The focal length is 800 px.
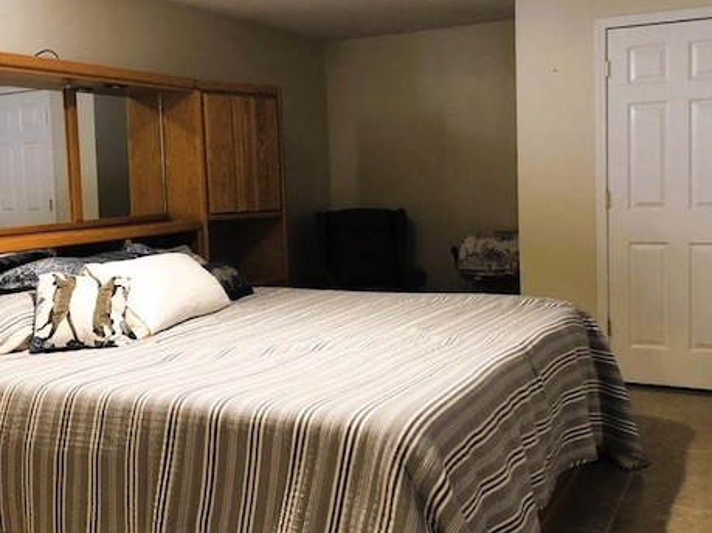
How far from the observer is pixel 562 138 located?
4572mm

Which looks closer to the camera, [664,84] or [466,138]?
[664,84]

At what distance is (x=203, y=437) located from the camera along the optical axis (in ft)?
6.53

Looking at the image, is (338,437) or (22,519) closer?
(338,437)

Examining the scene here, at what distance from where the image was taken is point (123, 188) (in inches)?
163

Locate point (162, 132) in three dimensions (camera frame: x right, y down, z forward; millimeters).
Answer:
(-1026, -710, 4254)

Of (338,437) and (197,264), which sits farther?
(197,264)

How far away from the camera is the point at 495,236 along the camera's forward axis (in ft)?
17.2

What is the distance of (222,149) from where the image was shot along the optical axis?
14.2 feet

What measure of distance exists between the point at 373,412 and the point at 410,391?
202 mm

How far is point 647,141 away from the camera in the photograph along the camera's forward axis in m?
4.35

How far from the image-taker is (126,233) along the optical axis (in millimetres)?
3845

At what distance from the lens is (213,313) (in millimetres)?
3314

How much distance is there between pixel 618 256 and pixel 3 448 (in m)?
3.37

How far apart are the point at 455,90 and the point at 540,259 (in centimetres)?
168

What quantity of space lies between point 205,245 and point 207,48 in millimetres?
1418

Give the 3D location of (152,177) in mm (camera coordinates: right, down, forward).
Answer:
(-1082, -475, 4283)

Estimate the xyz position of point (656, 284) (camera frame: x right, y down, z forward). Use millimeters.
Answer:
(1677, 100, 4424)

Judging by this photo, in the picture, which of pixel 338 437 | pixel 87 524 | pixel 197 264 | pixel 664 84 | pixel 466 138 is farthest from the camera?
pixel 466 138

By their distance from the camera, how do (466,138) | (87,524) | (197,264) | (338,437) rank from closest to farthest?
(338,437) → (87,524) → (197,264) → (466,138)

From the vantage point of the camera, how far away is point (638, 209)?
14.5 ft

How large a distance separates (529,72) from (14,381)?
3358 mm

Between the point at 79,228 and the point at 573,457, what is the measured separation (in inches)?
95.3
